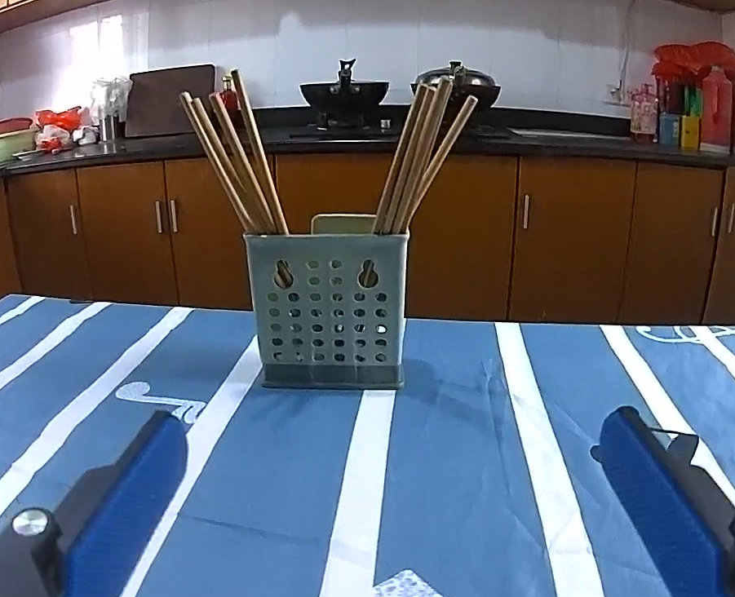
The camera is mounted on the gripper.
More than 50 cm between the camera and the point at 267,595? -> Nope.
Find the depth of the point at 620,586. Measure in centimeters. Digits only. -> 23
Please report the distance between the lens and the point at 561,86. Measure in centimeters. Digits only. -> 187
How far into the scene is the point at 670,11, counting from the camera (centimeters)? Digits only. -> 169
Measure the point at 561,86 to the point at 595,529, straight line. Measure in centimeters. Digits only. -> 203
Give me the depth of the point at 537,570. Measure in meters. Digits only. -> 0.25
